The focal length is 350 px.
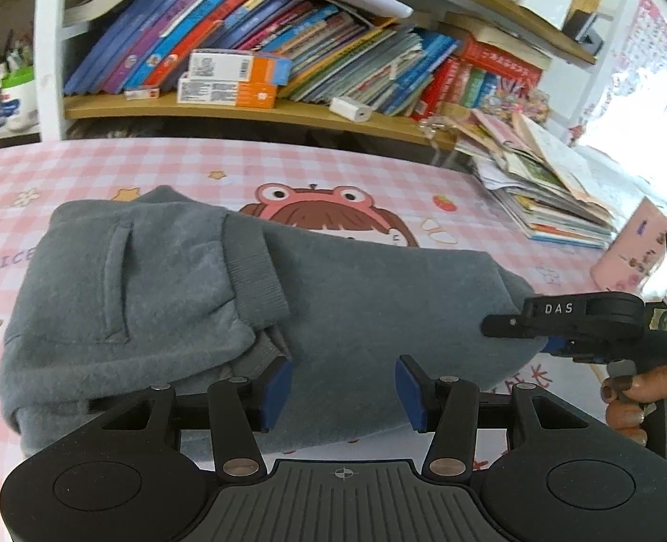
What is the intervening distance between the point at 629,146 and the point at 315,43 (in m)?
1.372

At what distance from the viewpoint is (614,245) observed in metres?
0.407

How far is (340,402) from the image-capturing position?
0.691ft

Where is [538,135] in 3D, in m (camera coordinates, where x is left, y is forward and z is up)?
(-0.356, 0.506, 0.240)

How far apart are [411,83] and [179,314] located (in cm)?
55.7

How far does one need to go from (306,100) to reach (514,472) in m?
0.581

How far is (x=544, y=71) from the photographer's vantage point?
572mm

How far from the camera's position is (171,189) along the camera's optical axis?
0.276 meters

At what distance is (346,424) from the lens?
0.201 m

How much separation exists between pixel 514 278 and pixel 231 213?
0.845 ft

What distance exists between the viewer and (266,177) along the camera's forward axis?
40.8 cm

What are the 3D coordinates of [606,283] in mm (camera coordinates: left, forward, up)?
(-414, 416, -17)

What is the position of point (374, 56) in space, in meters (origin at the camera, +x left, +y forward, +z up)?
(-0.065, 0.501, 0.355)

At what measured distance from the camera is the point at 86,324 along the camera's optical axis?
15.8cm

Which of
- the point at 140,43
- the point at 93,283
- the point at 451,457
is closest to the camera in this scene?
the point at 451,457

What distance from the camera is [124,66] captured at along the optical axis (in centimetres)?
40.8

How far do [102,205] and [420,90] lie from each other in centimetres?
54.7

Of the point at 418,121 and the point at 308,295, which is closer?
the point at 308,295

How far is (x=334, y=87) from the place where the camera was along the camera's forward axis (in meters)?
0.524

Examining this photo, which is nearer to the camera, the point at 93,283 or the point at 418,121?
the point at 93,283

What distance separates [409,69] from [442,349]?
19.84 inches

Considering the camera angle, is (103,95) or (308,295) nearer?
(308,295)

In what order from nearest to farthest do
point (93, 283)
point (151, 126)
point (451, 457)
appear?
point (451, 457), point (93, 283), point (151, 126)
